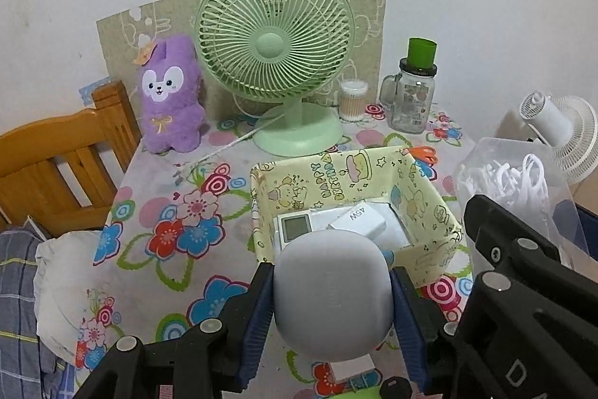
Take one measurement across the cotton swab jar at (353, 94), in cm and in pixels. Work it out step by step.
True size: about 8.9 cm
Edge pixels: (353, 79), (353, 122)
Size in pixels = 122 - 79 = 43 px
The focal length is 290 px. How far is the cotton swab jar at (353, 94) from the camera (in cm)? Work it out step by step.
Distance = focal length * true size / size in pixels = 290 * 8.9 / 43 = 60.0 cm
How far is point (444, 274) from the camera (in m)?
0.342
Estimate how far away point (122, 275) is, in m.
0.320
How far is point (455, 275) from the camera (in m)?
0.341
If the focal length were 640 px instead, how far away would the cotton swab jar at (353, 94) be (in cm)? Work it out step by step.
Distance = focal length * true size / size in pixels = 640 * 8.9 / 43 = 132.5 cm
